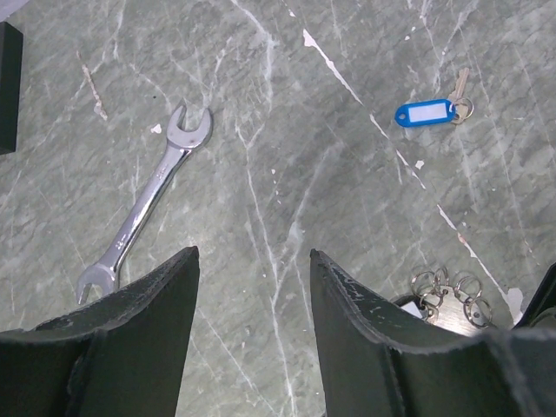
Which is farther from the spot the photo was taken from, the surface at [90, 157] or the surface at [3, 340]?
A: the surface at [3, 340]
B: the surface at [90, 157]
B

For this image, determine the depth of the surface at [456, 269].
A: 300 mm
B: 1005 mm
C: 549 mm
A

What's the depth to the surface at [94, 102]?
A: 798 mm
B: 414 mm
B

